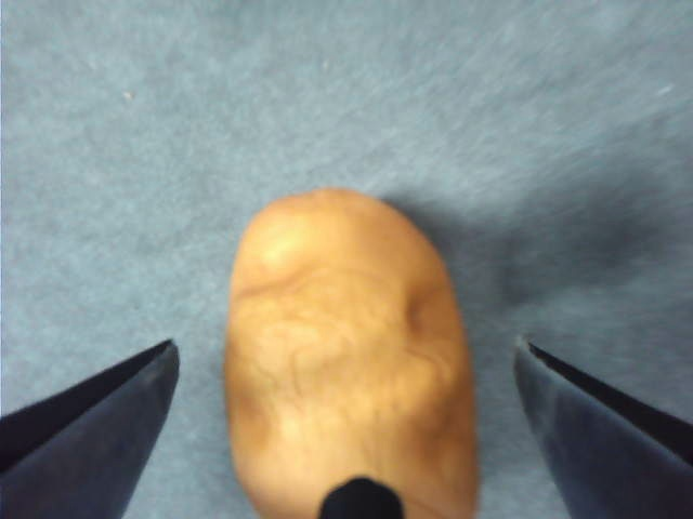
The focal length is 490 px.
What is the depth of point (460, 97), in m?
0.152
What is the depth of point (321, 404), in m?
0.091
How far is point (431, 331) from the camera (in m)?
0.102
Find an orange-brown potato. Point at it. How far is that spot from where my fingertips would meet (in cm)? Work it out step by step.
Where the fingertips would meet: pixel (354, 351), depth ≈ 13.4 cm
Orange-brown potato: pixel (347, 346), depth ≈ 9.5 cm
Forward = object depth − fingertip depth = 9.5 − 13.4 = -3.9 cm
Right of the fingertips ≈ -0.1 cm
Down from the fingertips ≈ -0.9 cm
Distance = √(forward² + right² + down²) = √((-3.9)² + (-0.1)² + (-0.9)²) = 4.0 cm
